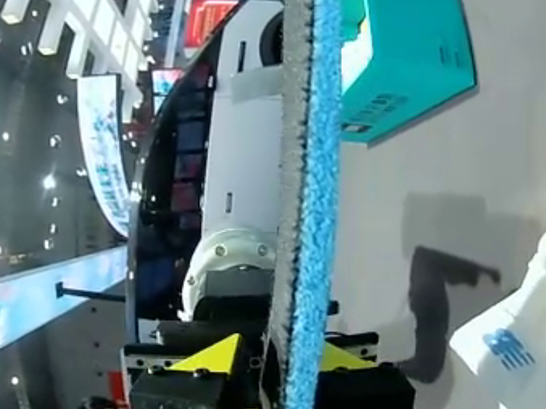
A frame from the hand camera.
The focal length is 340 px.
the spot at pixel (277, 29) compared to the spot at pixel (504, 26), nearer - the spot at pixel (504, 26)
depth difference (the spot at pixel (81, 124) farther than the spot at pixel (397, 329)) - 575 centimetres
range to the spot at pixel (165, 187) - 263 centimetres
the spot at pixel (448, 155) distance from viewpoint - 40 centimetres
distance camera to the spot at pixel (58, 330) - 584 centimetres
